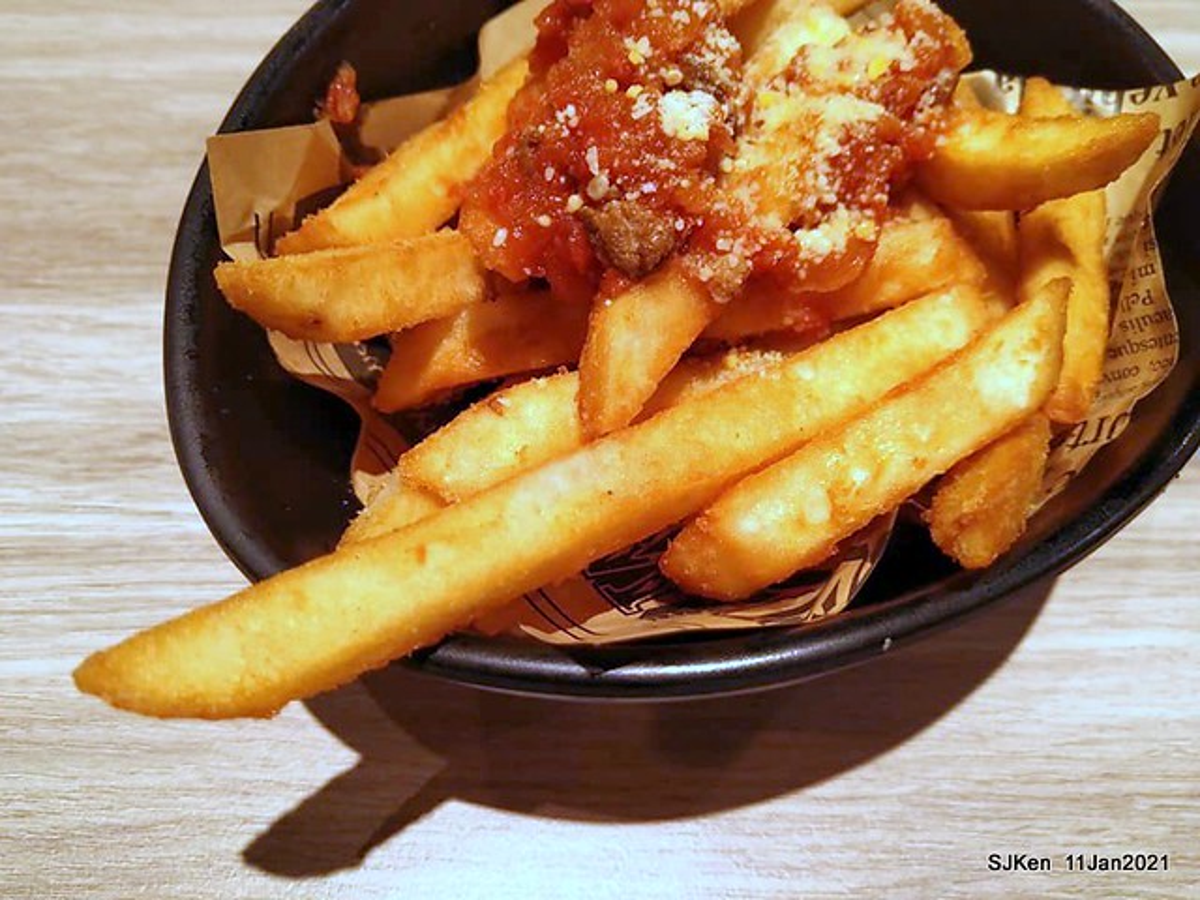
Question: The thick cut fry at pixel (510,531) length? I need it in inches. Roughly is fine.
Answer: Approximately 5 inches.

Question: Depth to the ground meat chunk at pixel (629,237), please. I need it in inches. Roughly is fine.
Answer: Approximately 9 inches.

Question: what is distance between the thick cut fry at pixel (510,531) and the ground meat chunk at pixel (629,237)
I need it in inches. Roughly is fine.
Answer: Approximately 2 inches.

